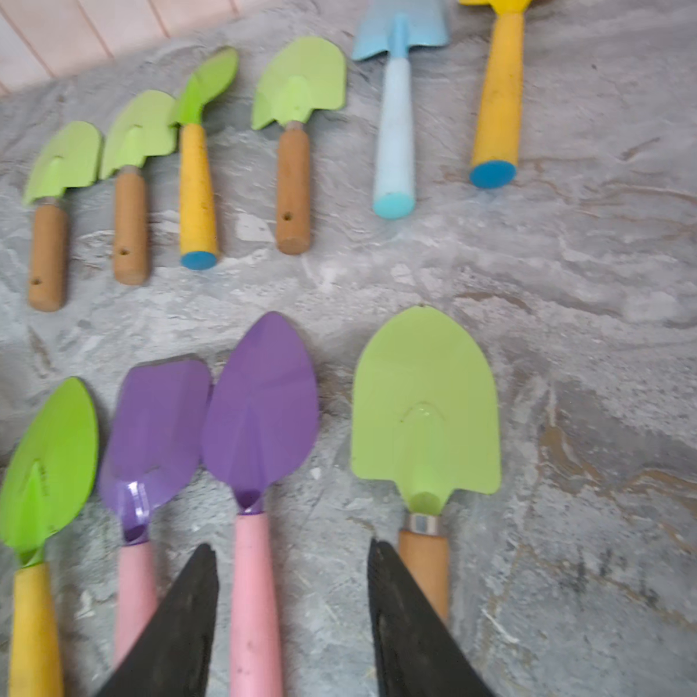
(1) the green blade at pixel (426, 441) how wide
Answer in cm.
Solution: 7.4
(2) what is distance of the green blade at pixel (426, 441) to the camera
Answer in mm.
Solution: 195
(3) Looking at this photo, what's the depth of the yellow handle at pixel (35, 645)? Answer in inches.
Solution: 8.0
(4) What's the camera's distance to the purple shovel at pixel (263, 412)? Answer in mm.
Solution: 214
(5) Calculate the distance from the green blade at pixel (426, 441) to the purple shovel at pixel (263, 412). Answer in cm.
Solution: 8.6
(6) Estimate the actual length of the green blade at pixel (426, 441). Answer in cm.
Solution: 10.6
